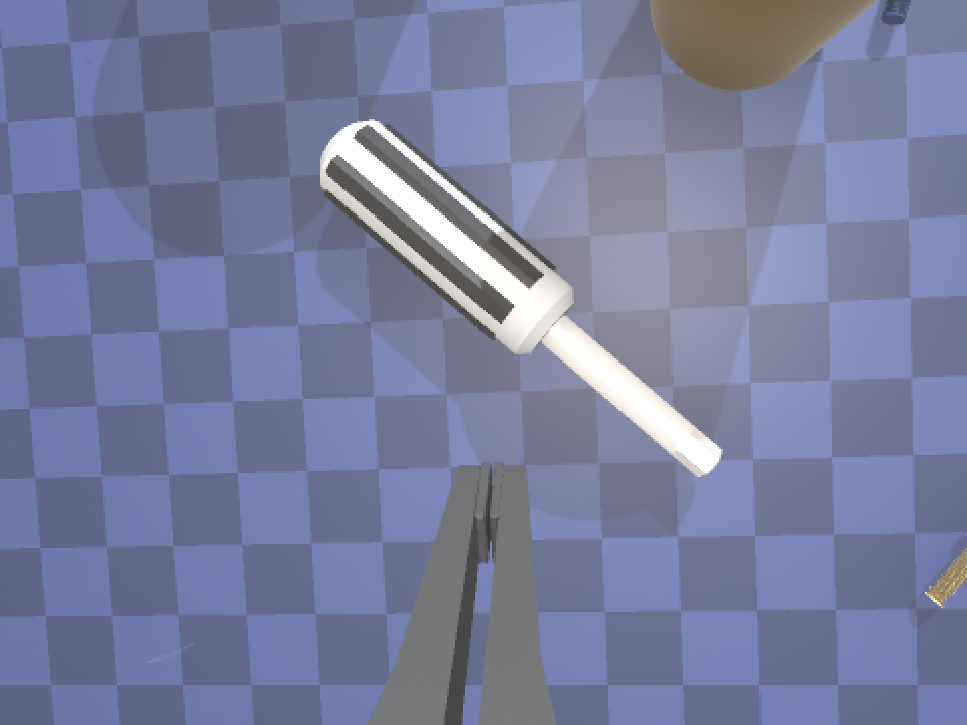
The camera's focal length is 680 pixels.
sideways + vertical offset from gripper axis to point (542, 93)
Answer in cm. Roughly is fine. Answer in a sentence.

The horizontal and vertical correction to target point (542, 93) is 1 cm right and 5 cm up.

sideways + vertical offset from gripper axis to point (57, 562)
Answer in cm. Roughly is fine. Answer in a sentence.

The horizontal and vertical correction to target point (57, 562) is 14 cm left and 8 cm down.

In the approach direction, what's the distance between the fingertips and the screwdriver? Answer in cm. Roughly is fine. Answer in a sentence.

The fingertips would come level with the screwdriver after a forward move of 6 cm.

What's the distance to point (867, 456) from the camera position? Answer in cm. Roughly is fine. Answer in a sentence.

The camera sees point (867, 456) at a depth of 19 cm.

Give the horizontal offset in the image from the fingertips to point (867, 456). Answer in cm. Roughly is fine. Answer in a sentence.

Measured left/right from the fingertips, point (867, 456) sits 10 cm right.

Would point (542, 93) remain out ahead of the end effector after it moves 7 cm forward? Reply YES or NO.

YES.

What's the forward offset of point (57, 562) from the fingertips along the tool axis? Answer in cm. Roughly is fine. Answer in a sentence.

Projected onto the approach axis, the distance from the fingertips to point (57, 562) comes to 6 cm.

